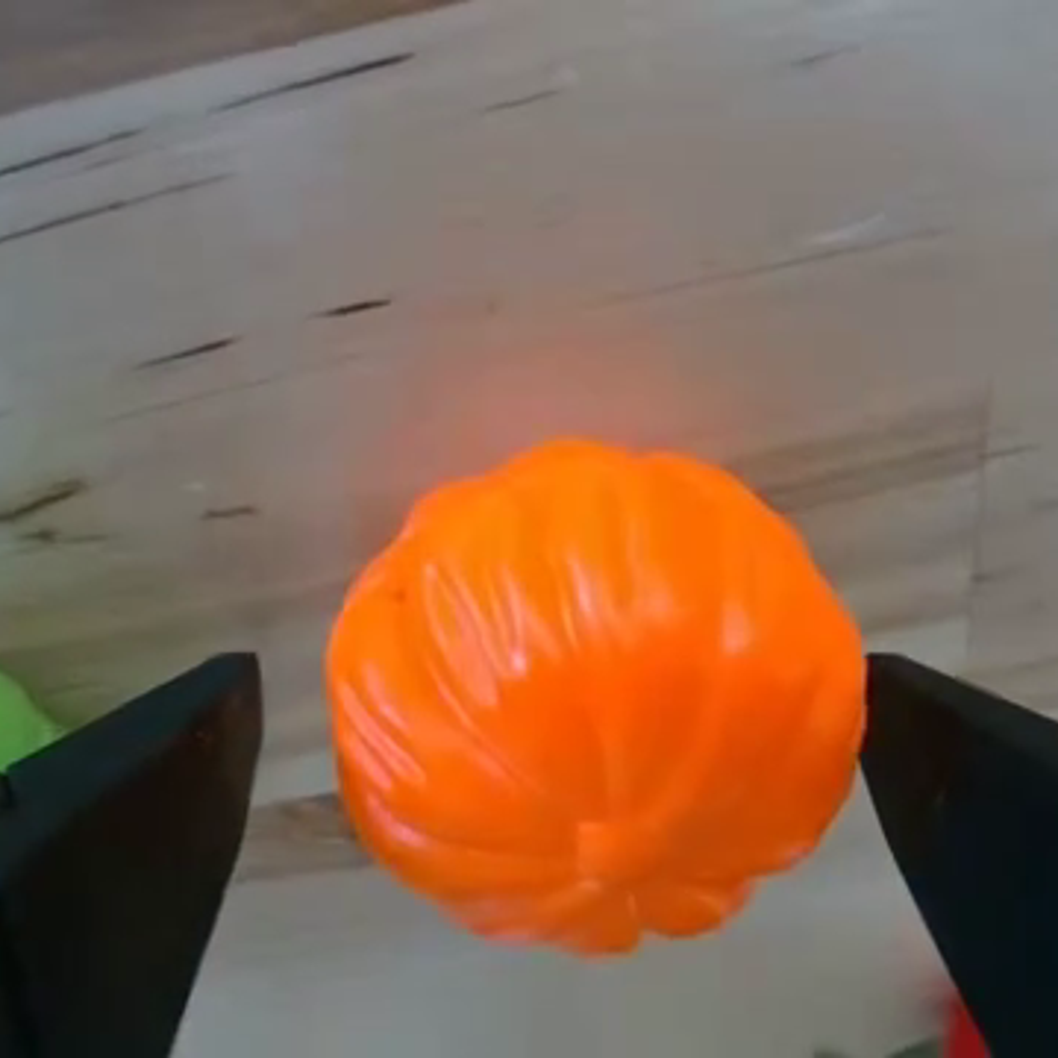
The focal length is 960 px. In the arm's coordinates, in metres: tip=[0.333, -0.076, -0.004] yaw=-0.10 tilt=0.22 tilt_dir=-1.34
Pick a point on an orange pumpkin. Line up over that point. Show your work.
Orange pumpkin: pixel (598, 656)
Going straight down, the gripper lands at: (580, 704)
Offset right in the image ~ -0.003 m
Offset up in the image ~ 0.026 m
Image right, in the arm's axes = (cos(yaw), sin(yaw)) = (cos(-0.10), sin(-0.10)) = (0.995, -0.100)
Image up, in the arm's axes = (-sin(yaw), cos(yaw)) = (0.100, 0.995)
Move = offset right * image right + offset up * image up = -0.003 * (0.995, -0.100) + 0.026 * (0.100, 0.995) = (0.000, 0.026) m
Target = tip + move = (0.333, -0.076) + (0.000, 0.026) = (0.333, -0.050) m
Distance to move = sqrt(0.000**2 + 0.026**2) = 0.026 m
Lined up before moving (within 0.02 m)? 0.026 >= 0.02, so no
